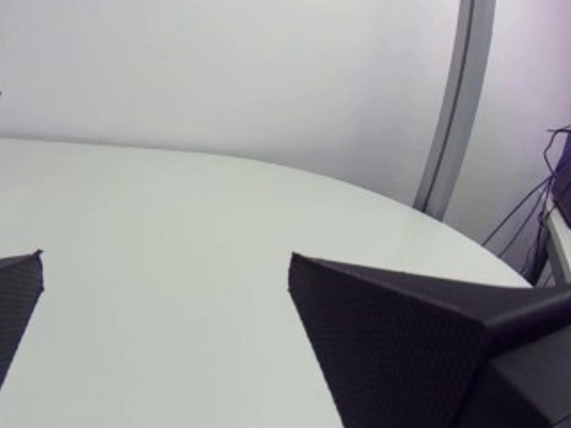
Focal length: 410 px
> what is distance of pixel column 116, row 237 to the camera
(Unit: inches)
18.1 in, roughly.
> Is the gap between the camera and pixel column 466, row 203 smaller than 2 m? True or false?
true
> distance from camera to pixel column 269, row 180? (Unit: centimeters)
I'd estimate 73.1 cm.
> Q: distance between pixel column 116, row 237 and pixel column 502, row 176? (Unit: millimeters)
Straight line: 1098 mm.
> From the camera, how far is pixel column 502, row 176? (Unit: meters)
1.110 m, roughly.
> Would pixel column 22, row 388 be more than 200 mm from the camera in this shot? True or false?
true
